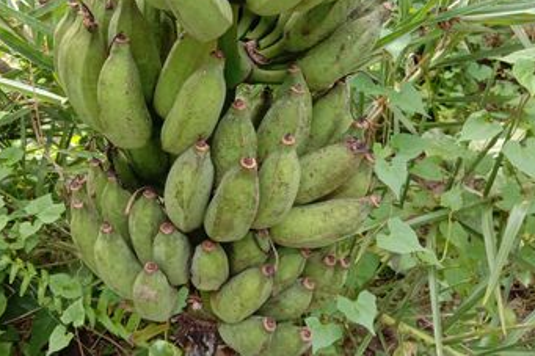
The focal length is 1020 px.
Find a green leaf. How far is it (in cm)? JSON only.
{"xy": [399, 239], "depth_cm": 102.6}
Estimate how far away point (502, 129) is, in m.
1.07
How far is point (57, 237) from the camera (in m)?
1.31
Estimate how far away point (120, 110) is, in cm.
81.9
